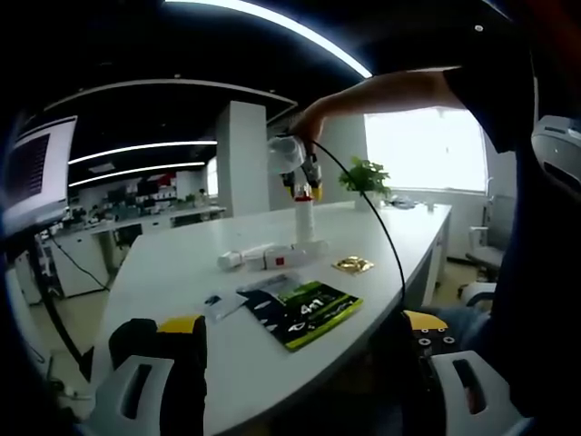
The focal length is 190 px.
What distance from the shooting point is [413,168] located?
209.0 centimetres

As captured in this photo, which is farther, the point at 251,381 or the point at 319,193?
the point at 319,193

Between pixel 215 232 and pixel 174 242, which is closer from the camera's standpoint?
pixel 174 242

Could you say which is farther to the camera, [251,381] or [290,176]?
[290,176]

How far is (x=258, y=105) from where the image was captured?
2.882m

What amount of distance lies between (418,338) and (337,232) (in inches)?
22.62

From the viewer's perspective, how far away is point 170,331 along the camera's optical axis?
0.074 meters

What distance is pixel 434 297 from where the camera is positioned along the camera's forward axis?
4.108 feet

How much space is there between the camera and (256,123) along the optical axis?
2.936 meters

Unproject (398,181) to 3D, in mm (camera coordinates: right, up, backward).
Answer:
(1316, 633, -2280)

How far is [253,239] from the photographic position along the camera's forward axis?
612mm

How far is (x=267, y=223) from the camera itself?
0.894m

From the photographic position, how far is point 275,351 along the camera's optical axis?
0.160m

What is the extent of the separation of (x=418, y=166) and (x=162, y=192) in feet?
18.589

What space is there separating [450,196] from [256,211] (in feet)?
9.536

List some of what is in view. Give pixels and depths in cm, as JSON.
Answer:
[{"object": "green-and-black packet", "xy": [301, 311], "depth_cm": 22.3}, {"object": "bench", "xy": [182, 272], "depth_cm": 35.0}]

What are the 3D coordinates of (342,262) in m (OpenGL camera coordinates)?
(0.087, -0.067, -0.378)

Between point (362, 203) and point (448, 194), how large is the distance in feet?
5.028
